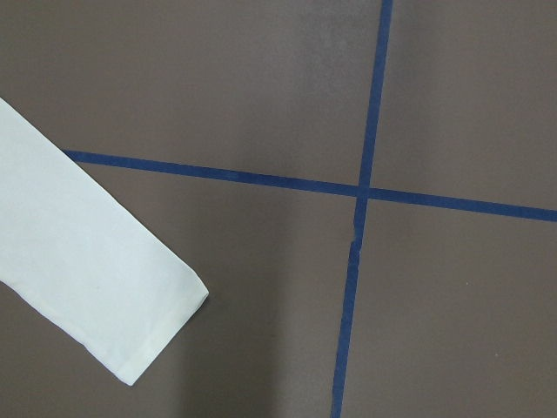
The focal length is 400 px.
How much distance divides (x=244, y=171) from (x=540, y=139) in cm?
26.7

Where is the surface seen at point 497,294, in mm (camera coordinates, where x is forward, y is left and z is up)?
(353, -191, -76)

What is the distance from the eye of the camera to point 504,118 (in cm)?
35.9

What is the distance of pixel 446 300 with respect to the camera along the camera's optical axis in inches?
14.00

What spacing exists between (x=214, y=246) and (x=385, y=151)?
0.588 ft

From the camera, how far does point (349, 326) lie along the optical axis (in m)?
0.361

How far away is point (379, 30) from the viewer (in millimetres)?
372

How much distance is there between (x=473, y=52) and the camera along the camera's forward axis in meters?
0.365

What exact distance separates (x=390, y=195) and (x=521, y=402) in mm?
212

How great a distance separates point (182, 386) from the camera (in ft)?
1.211

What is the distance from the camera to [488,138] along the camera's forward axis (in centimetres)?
36.0

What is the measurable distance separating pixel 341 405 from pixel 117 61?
383 mm

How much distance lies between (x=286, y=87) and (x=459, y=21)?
169 mm

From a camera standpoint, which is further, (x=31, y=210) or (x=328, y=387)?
(x=31, y=210)

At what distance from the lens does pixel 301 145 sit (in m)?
0.372

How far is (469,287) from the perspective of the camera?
355mm

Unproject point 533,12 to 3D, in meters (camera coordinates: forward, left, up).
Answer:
(0.362, -0.230, 0.177)

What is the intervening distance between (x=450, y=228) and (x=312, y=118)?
0.158 meters

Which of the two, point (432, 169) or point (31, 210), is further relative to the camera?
point (31, 210)

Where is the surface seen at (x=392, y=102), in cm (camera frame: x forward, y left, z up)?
(36.8, -10.3, 9.6)
